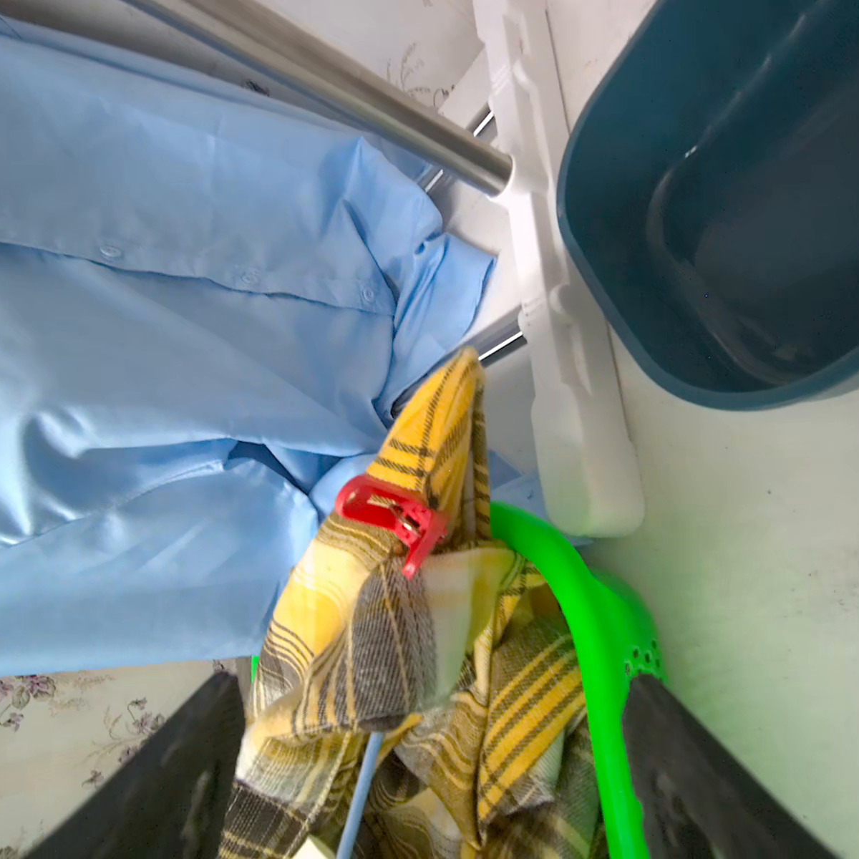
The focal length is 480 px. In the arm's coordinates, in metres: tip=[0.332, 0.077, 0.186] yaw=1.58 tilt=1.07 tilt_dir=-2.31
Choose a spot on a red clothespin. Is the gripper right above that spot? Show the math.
Red clothespin: at (394, 512)
Going straight down, the gripper lands at: (777, 609)
Offset right in the picture ≈ -0.069 m
Offset up in the picture ≈ 0.036 m
Picture right, in the arm's axes = (cos(yaw), sin(yaw)) = (cos(1.58), sin(1.58)) = (-0.009, 1.000)
Picture up, in the arm's axes = (-sin(yaw), cos(yaw)) = (-1.000, -0.009)
Move = offset right × picture right + offset up × picture up = -0.069 × (-0.009, 1.000) + 0.036 × (-1.000, -0.009) = (-0.035, -0.069) m
Goal = tip + move = (0.332, 0.077) + (-0.035, -0.069) = (0.297, 0.008) m
Length of the move = √((-0.035)² + (-0.069)²) = 0.077 m
Lined up (within 0.02 m)? 0.077 ≥ 0.02, so no
